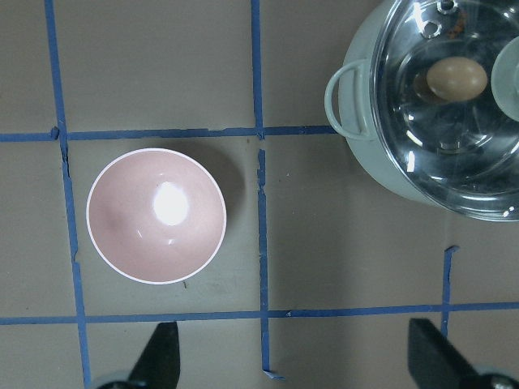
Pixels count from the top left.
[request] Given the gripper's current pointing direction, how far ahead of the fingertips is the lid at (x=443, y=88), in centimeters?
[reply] 15.3 cm forward.
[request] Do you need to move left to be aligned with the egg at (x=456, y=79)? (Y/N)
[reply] N
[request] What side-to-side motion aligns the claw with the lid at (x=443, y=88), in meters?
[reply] Maybe 0.134 m to the right.
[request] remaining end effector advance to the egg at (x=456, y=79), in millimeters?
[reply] Around 146 mm forward.
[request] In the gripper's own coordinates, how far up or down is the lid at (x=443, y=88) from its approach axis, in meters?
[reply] Shift 0.128 m up.
